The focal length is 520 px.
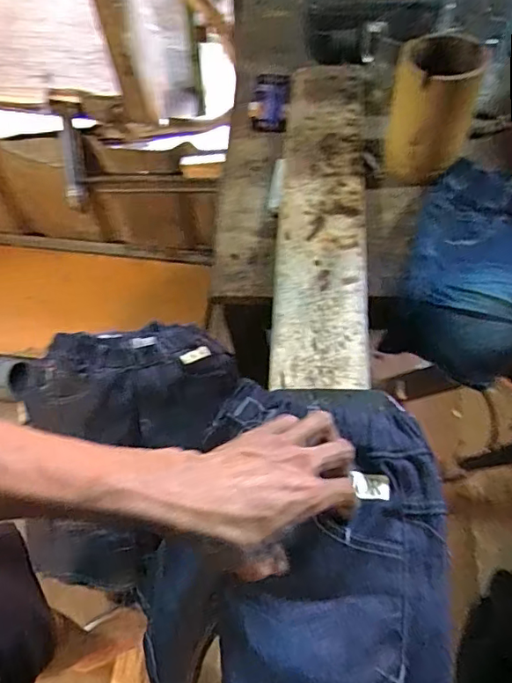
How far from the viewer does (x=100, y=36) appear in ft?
4.622

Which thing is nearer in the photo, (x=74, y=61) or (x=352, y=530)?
(x=352, y=530)

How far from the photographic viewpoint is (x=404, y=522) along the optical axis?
431 mm

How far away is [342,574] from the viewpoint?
1.344ft

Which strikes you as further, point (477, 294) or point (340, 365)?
point (477, 294)

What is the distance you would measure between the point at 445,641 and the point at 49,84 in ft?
4.798

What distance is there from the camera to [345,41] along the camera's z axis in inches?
30.29

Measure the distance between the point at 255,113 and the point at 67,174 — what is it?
951mm

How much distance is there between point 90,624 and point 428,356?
105.6cm

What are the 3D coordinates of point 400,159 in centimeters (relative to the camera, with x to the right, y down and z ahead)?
(17.8, -22.3, 63.6)

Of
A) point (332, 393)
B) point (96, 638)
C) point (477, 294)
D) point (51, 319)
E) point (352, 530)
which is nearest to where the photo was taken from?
point (352, 530)

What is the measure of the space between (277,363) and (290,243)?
0.156 metres

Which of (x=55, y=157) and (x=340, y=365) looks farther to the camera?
(x=55, y=157)

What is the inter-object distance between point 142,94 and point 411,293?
1018mm

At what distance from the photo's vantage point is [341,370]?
512 mm

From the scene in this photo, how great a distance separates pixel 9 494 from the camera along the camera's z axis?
29.1 centimetres

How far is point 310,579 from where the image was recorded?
1.345 feet

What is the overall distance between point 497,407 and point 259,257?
47.48 inches

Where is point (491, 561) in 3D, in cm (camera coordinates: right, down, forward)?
(57.9, 54.2, 127.4)

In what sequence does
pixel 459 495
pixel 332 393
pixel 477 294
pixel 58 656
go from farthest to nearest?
1. pixel 459 495
2. pixel 58 656
3. pixel 477 294
4. pixel 332 393

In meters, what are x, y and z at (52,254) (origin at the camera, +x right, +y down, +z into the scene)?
(-0.680, -0.290, 1.730)

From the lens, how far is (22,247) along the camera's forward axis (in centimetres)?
175.7

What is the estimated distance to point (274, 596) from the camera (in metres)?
0.406
